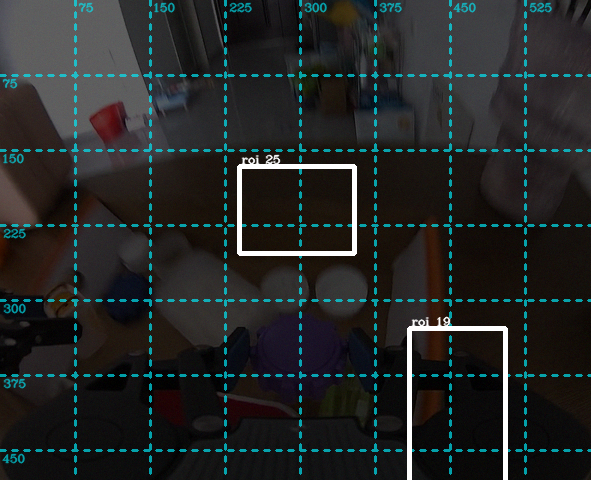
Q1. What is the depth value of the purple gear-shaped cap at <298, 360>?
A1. 117 mm

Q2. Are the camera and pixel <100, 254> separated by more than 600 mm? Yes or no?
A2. no

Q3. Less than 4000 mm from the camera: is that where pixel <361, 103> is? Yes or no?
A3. yes

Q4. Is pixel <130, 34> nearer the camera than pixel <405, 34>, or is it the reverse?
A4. pixel <405, 34>

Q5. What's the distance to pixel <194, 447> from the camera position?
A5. 45 mm

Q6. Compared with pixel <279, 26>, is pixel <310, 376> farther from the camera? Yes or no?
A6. no

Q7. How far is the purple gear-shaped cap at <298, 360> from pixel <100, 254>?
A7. 258 mm

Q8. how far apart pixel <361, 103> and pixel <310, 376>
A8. 1680 mm

